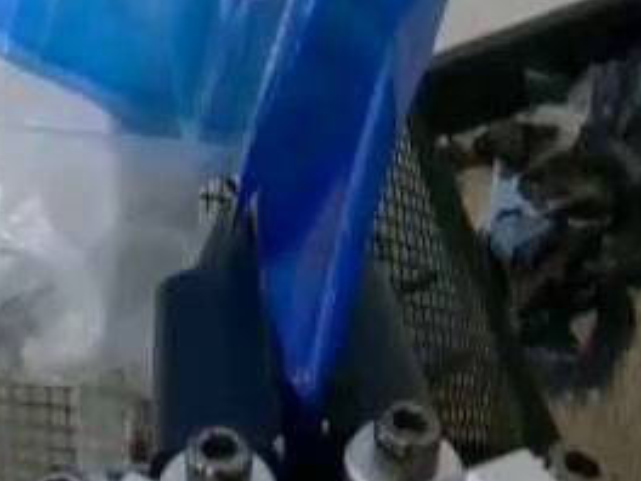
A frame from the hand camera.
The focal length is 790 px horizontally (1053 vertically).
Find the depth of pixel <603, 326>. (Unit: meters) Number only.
0.438
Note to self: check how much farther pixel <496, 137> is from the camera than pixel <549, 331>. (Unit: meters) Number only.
0.109
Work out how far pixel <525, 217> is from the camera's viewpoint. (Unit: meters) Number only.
0.492
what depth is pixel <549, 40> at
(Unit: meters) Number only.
0.524
